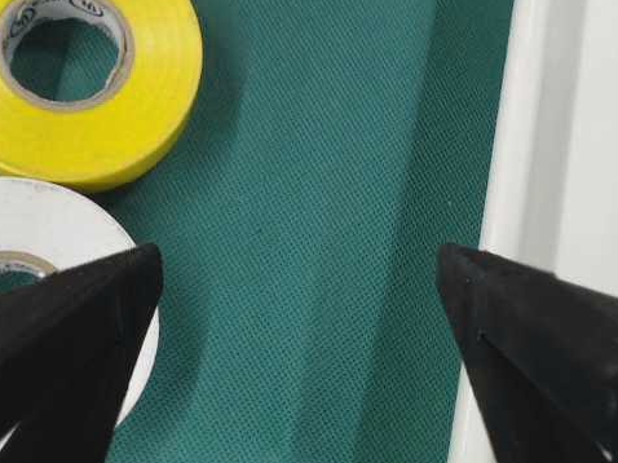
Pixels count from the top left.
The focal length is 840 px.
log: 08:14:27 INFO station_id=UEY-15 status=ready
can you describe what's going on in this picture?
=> two rolls of tape, one yellow and one white, sit at the left on a dark green surface, both partly cut off by the frame. a white object with a raised edge runs along the right side. two dark gripper fingers reach in from the lower left and lower right, with nothing between them but the green surface.
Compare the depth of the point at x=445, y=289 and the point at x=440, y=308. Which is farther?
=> point at x=440, y=308
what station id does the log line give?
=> the station id in the log is UEY-15.
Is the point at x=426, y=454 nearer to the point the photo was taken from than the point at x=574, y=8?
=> Yes.
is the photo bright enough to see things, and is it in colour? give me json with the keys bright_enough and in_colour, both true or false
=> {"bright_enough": true, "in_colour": true}
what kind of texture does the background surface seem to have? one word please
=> woven
